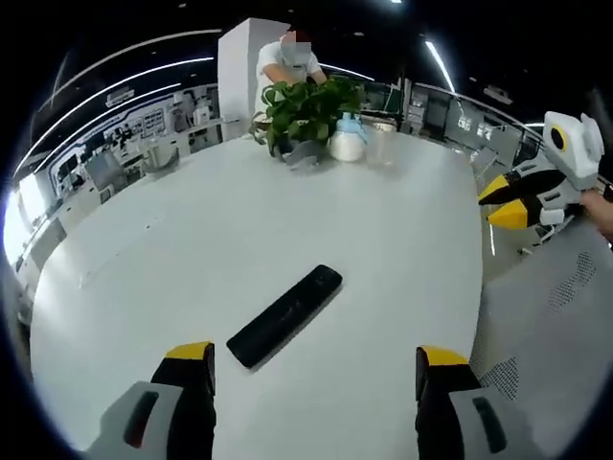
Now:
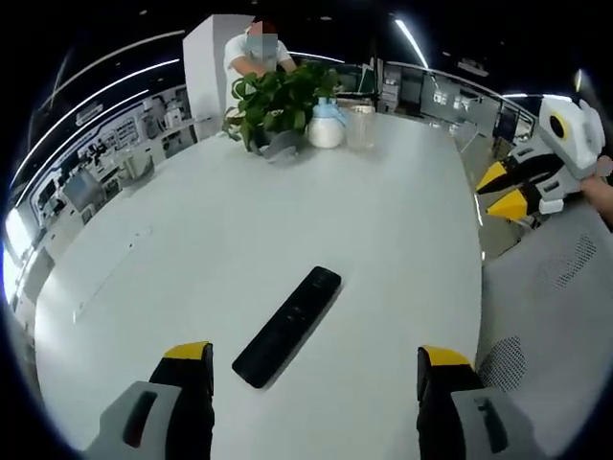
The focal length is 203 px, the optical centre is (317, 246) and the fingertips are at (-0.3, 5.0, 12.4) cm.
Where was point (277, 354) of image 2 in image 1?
[272, 339]
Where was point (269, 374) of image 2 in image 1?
[262, 355]
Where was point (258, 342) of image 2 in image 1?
[256, 325]
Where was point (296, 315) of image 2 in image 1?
[295, 307]
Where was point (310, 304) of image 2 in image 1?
[310, 298]
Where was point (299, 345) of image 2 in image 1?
[294, 334]
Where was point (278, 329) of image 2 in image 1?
[276, 316]
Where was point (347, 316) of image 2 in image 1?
[343, 313]
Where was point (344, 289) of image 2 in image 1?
[344, 289]
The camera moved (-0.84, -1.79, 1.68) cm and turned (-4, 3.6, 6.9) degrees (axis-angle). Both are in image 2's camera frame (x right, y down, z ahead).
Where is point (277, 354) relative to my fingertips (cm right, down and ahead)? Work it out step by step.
In image 1: (272, 339)
Lens distortion: too large to triangulate
Depth ≈ 17.0 cm
Right of the camera ≈ -3.8 cm
Down from the camera ≈ 10.2 cm
From the fingertips = (right, down, depth) - fingertips = (-3.8, 10.2, 17.0) - (-0.3, 5.0, 12.4) = (-3.5, 5.2, 4.6) cm
Is that point where the fingertips would close? no
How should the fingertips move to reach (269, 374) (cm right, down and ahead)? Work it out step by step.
In image 1: (262, 355)
Lens distortion: too large to triangulate
Depth ≈ 15.8 cm
Right of the camera ≈ -4.5 cm
Down from the camera ≈ 11.9 cm
From the fingertips = (right, down, depth) - fingertips = (-4.5, 11.9, 15.8) - (-0.3, 5.0, 12.4) = (-4.2, 6.9, 3.4) cm
Is that point where the fingertips would close? no
